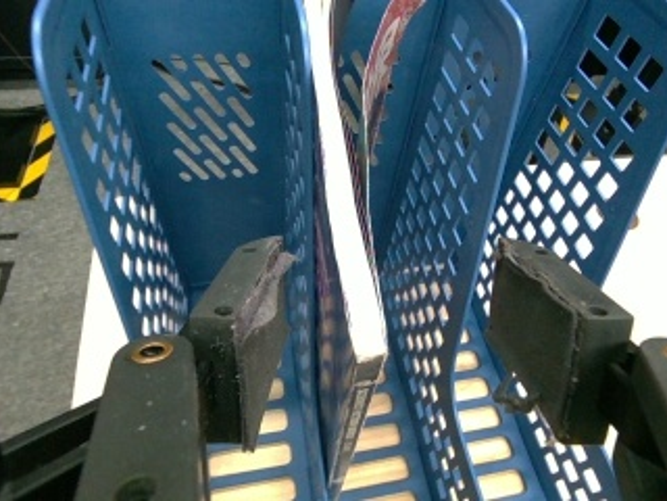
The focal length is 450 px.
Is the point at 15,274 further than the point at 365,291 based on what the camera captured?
Yes

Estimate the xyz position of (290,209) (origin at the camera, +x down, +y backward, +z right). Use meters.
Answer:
(-0.025, -0.279, -0.026)

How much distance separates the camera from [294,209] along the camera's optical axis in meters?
0.250

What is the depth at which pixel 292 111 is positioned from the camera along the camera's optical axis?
216 millimetres

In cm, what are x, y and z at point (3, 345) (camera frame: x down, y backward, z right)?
(20.6, -100.6, -71.7)

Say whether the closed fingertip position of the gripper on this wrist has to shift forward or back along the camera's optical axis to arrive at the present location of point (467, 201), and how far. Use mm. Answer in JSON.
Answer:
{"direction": "forward", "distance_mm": 118}

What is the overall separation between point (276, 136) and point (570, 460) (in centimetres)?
28.5

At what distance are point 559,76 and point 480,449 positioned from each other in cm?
26.9

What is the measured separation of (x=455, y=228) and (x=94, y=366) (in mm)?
293

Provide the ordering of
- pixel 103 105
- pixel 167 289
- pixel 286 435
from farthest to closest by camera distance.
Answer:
pixel 286 435 > pixel 167 289 > pixel 103 105

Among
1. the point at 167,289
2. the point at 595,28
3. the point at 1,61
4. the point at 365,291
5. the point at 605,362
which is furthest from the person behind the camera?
the point at 1,61

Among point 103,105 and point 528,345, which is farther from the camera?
point 103,105

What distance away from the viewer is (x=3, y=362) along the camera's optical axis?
0.985m

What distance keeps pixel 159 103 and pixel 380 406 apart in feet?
0.861

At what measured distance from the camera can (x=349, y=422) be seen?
134 mm

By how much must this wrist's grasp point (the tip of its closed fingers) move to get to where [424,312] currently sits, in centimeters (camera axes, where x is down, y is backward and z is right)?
(3.4, -18.9, 4.7)

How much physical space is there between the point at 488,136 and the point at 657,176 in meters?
0.492

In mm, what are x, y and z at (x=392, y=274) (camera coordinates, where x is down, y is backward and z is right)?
(19, -363, 48)

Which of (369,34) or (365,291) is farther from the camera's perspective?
(369,34)

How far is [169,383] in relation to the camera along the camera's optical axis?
2.47 inches

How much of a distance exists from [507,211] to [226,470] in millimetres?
278

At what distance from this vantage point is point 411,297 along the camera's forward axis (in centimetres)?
32.4

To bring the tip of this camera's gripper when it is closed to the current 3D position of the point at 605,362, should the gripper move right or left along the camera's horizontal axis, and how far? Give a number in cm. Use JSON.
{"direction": "right", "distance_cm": 3.2}

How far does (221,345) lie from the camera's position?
74 millimetres

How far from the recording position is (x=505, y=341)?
100 mm

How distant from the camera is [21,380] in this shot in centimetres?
96.4

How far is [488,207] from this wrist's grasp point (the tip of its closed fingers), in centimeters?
11.1
